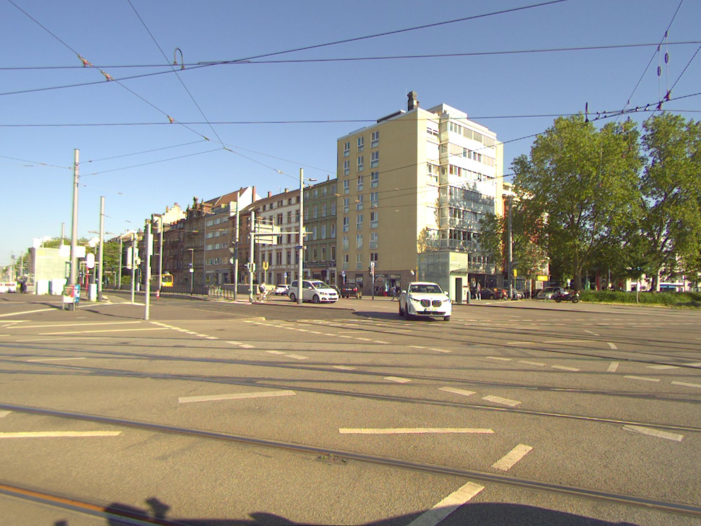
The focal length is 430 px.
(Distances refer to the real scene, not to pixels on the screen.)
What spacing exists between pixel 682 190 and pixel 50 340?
6020cm

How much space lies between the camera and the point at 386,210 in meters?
57.6

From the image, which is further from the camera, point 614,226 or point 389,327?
point 614,226

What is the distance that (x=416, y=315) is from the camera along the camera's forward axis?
1993 centimetres

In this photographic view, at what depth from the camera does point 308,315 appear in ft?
61.6

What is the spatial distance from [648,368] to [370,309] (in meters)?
16.1

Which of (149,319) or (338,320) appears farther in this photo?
(338,320)

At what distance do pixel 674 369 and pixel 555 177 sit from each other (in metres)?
44.8

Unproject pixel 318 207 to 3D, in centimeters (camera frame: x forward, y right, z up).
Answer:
(6922, -523, 857)

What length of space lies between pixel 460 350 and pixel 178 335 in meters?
7.07

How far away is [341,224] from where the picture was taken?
6465cm

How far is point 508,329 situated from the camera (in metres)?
14.7

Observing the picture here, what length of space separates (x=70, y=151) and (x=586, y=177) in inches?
1689

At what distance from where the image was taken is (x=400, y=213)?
55.8m

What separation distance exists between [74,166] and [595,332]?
23501 millimetres

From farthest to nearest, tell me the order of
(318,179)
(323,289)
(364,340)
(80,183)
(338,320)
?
(318,179) > (323,289) > (80,183) > (338,320) > (364,340)

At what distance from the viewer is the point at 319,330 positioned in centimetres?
1305

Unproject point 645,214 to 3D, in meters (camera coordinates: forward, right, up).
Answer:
(46.67, 30.83, 4.90)

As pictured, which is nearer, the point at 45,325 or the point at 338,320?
the point at 45,325

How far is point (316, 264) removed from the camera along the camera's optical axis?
68.8 meters

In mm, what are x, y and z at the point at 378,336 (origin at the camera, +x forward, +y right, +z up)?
(11879, 755, -1942)

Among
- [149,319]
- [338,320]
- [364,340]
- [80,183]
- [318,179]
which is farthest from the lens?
[318,179]

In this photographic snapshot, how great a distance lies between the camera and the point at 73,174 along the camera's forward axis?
20862mm
